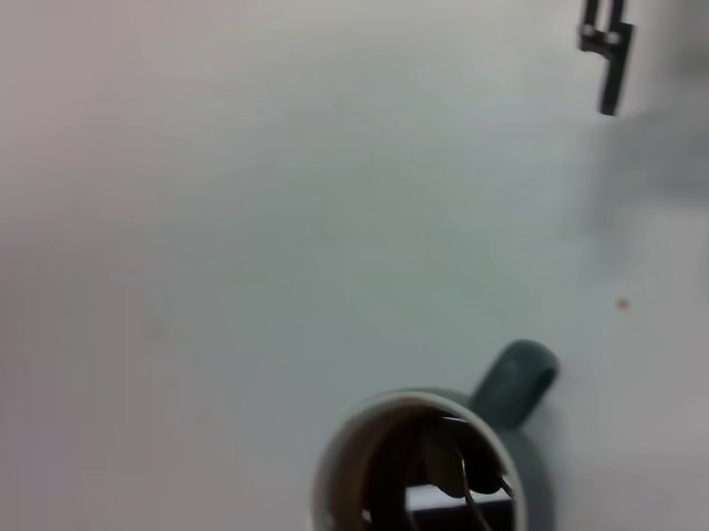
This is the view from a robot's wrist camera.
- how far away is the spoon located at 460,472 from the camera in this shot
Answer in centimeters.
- 30 cm.
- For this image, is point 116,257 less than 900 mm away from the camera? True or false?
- True.
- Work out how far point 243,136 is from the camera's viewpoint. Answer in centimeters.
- 41 cm.
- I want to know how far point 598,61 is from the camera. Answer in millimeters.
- 353 mm.
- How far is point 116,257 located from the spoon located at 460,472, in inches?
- 10 in.
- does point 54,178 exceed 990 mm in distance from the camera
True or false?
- False.
